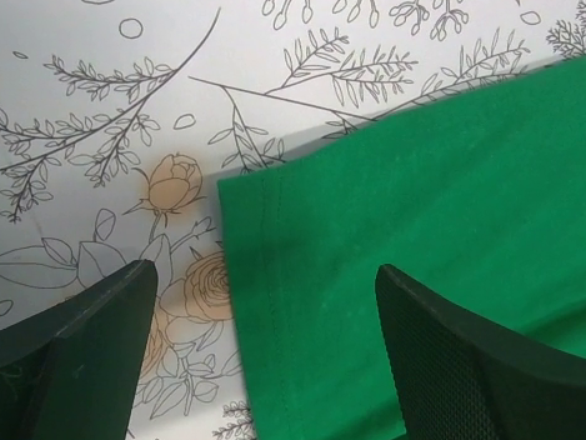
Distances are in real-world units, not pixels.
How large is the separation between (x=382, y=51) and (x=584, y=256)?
0.140 m

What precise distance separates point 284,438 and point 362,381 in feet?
0.127

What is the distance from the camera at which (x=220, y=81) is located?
0.149 meters

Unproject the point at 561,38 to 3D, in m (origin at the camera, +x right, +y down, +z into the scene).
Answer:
(0.102, -0.069, 0.190)

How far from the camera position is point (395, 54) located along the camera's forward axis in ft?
0.550

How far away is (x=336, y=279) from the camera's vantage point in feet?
0.604

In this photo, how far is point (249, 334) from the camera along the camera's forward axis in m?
0.178

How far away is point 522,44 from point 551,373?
152 millimetres

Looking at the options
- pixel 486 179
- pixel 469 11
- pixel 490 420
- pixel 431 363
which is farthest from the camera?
pixel 486 179

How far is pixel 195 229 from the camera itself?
16.0cm

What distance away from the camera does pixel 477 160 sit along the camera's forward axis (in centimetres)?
19.1

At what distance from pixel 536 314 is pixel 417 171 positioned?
0.325 feet

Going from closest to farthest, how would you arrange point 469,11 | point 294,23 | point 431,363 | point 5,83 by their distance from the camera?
1. point 431,363
2. point 5,83
3. point 294,23
4. point 469,11

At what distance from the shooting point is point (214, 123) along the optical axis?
152 millimetres

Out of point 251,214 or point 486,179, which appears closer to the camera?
point 251,214

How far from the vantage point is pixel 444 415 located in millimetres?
92

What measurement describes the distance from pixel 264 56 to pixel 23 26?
0.069 meters

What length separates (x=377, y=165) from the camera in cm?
17.6

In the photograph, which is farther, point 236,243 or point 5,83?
point 236,243

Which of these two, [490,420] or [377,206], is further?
[377,206]

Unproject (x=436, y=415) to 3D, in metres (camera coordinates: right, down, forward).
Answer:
(0.028, 0.038, 0.097)

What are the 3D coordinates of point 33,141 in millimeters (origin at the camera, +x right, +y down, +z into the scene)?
(-74, -22, 135)

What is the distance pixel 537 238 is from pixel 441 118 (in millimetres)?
76
